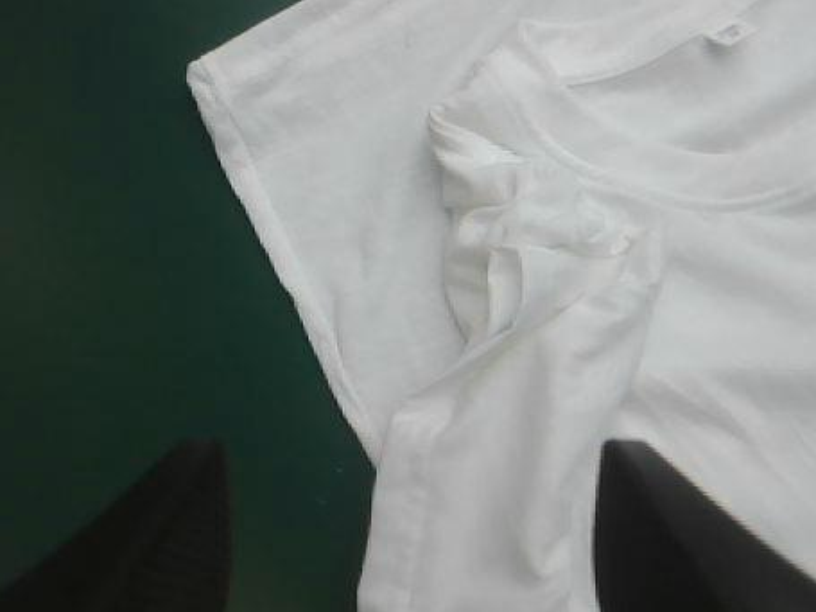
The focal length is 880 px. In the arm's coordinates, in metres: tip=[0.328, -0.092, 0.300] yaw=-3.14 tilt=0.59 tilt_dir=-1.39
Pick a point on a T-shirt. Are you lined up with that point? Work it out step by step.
T-shirt: at (677, 219)
Spot straight below the gripper: (484, 480)
Gap right in the picture ≈ 0.075 m
Gap up in the picture ≈ 0.094 m
Picture right, in the arm's axes = (cos(yaw), sin(yaw)) = (cos(-3.14), sin(-3.14)) = (-1.000, -0.002)
Picture up, in the arm's axes = (-sin(yaw), cos(yaw)) = (0.002, -1.000)
Move = gap right · picture right + gap up · picture up = 0.075 · (-1.000, -0.002) + 0.094 · (0.002, -1.000) = (-0.075, -0.094) m
New position = tip + move = (0.328, -0.092) + (-0.075, -0.094) = (0.253, -0.186) m
Length of the move = √((-0.075)² + (-0.094)²) = 0.120 m
Lined up (within 0.02 m)? 0.120 ≥ 0.02, so no
